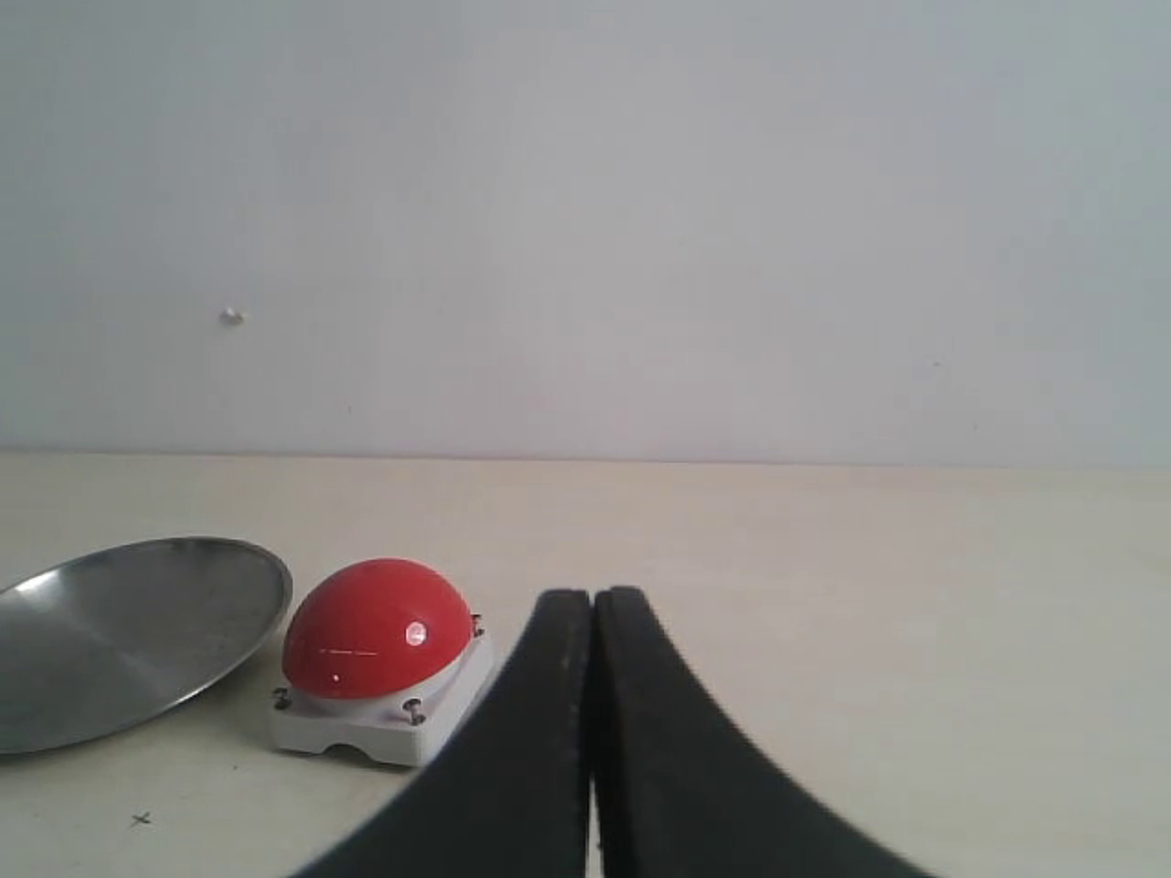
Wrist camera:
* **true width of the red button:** 8.8 cm
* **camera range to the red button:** 42.3 cm
